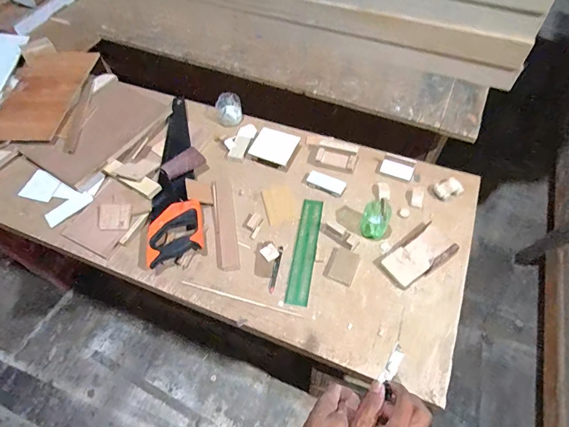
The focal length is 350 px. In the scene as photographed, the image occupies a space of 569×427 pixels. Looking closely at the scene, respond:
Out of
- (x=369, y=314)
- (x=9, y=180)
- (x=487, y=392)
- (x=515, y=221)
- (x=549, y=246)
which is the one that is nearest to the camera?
(x=369, y=314)

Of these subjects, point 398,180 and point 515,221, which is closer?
point 398,180

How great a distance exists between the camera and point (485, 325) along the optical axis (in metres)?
1.401

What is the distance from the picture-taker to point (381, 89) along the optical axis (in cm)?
100.6

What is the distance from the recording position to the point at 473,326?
141.0 cm

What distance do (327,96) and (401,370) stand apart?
72.4cm

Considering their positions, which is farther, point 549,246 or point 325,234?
point 549,246

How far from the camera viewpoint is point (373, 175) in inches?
33.58

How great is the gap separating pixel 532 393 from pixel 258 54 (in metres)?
1.484

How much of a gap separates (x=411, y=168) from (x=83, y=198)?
0.779 m

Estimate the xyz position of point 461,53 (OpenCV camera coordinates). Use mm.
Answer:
(471, -427, 946)

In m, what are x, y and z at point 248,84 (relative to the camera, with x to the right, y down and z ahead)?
(-0.106, -0.381, 1.052)

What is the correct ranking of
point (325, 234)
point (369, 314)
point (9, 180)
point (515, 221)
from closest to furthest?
point (369, 314)
point (325, 234)
point (9, 180)
point (515, 221)

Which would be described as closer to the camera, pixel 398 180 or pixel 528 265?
pixel 398 180

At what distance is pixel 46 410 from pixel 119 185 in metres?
0.986

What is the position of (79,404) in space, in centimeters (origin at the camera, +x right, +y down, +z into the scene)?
(-72.9, 68.0, 126.1)

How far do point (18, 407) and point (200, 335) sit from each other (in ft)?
2.172

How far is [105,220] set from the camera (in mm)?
773

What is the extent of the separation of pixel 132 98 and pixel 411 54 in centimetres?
78.7

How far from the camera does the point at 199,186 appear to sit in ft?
2.728

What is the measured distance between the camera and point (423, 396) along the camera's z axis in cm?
60.9

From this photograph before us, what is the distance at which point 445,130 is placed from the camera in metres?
0.922

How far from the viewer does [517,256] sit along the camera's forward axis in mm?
1513
